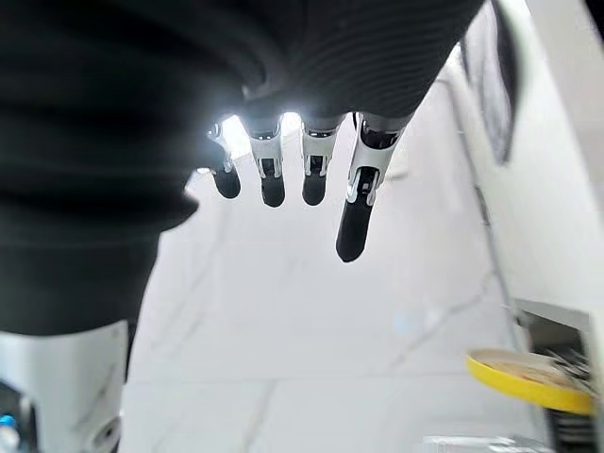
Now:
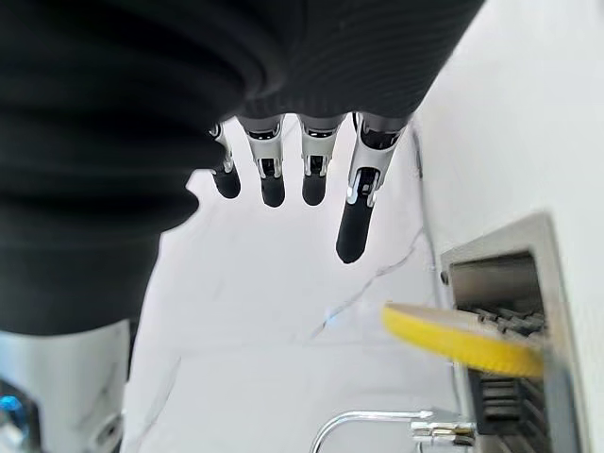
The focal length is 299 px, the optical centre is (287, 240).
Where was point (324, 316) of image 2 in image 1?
[403, 348]
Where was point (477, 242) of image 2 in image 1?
[540, 308]
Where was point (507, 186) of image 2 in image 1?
[556, 284]
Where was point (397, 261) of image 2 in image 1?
[470, 300]
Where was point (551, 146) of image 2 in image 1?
[577, 282]
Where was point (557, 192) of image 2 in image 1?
[582, 310]
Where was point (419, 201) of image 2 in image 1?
[488, 246]
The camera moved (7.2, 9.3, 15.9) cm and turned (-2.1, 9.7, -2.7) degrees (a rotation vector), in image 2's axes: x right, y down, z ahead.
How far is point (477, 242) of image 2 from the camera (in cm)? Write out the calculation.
In image 1: (540, 308)
Lens distortion: small
Without the rotation = (540, 308) rotated by (2.1, -9.7, 2.7) degrees = (459, 299)
Disparity in y = 299 - 242 = 57 px
Pixels from centre = 299 - 240 = 59 px
Depth = (focal length * move down - pixels from centre * move ahead) / disparity = (299 * 9.3 - 59 * 15.9) / 57 = (2780.7 - 938.1) / 57 = 1842.6 / 57 = 32.3 cm
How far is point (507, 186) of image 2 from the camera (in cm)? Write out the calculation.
In image 1: (556, 284)
Lens distortion: small
Without the rotation = (556, 284) rotated by (2.1, -9.7, 2.7) degrees = (473, 278)
Disparity in y = 278 - 186 = 92 px
Pixels from centre = 278 - 240 = 38 px
Depth = (focal length * move down - pixels from centre * move ahead) / disparity = (299 * 9.3 - 38 * 15.9) / 92 = (2780.7 - 604.2) / 92 = 2176.5 / 92 = 23.7 cm
